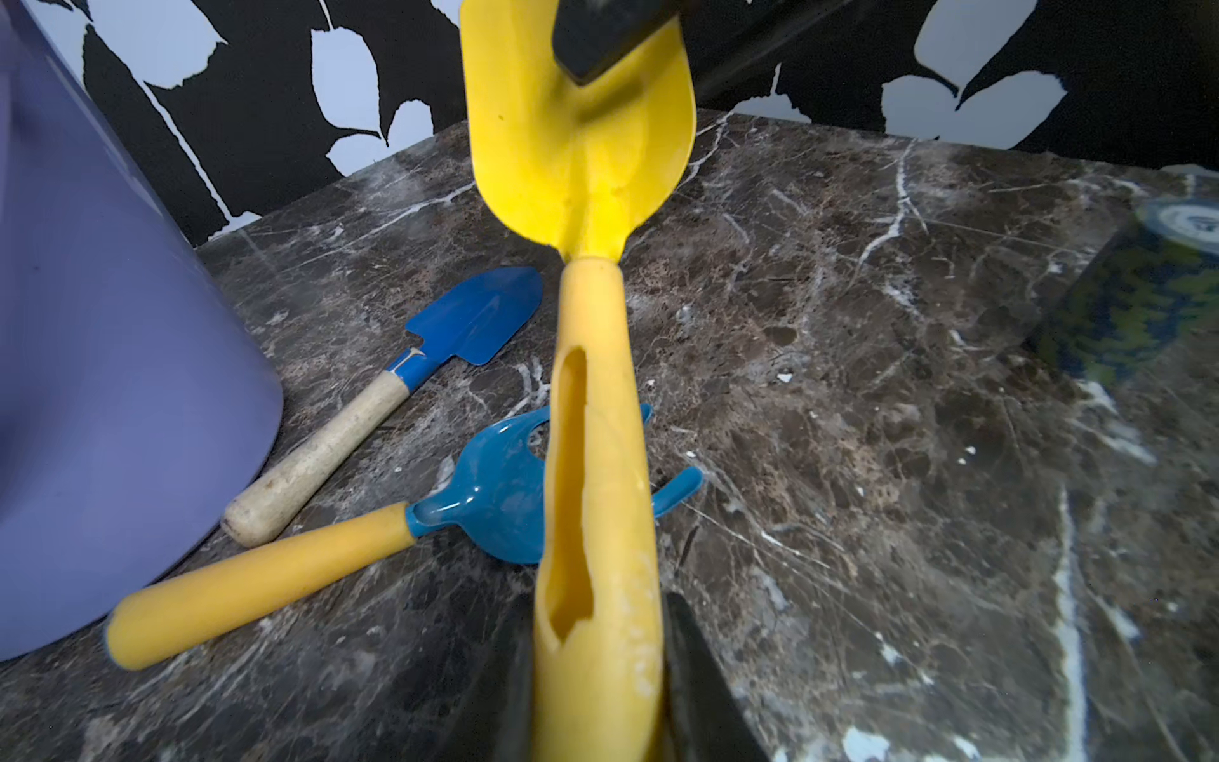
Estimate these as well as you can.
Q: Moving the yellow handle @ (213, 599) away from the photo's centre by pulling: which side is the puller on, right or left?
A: left
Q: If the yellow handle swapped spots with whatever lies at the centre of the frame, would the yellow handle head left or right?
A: right
